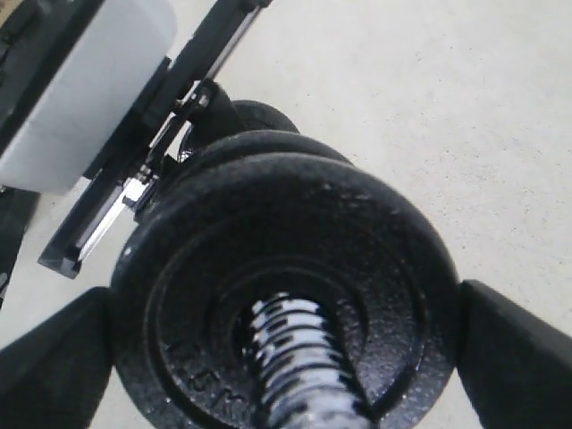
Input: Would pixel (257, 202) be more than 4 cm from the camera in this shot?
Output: yep
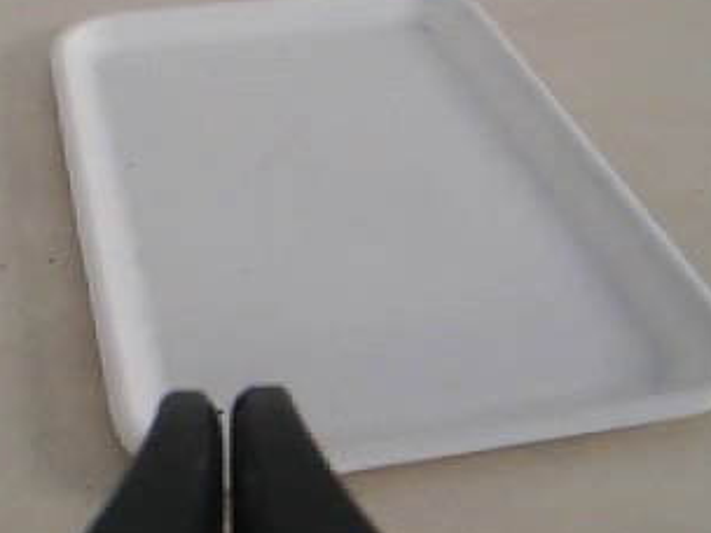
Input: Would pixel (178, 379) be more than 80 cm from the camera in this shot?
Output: nope
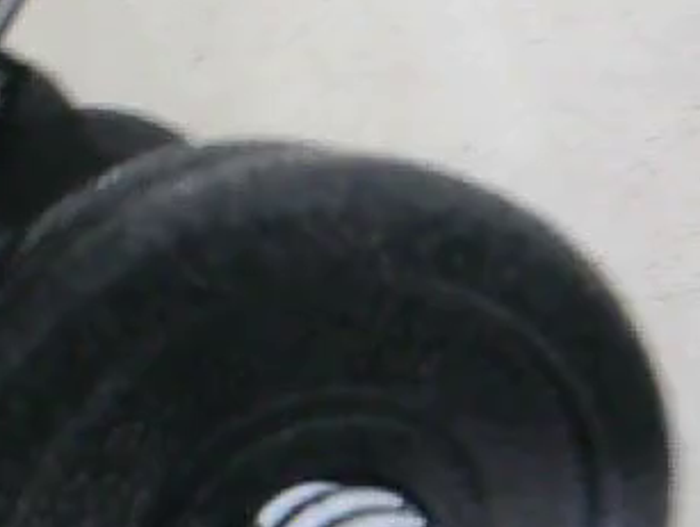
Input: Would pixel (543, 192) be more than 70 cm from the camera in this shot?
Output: nope
